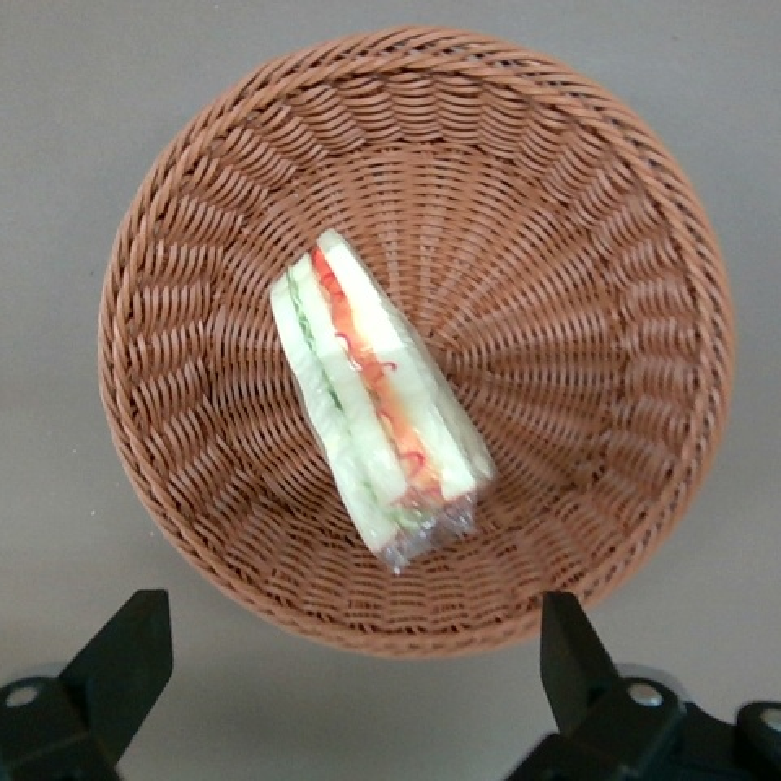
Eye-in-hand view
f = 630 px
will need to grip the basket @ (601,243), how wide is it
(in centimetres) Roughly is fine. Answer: 29cm.
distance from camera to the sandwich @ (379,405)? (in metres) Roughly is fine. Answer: 0.25m.
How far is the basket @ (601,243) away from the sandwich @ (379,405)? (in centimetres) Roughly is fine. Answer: 15cm.
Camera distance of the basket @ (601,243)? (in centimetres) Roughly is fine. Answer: 31cm.
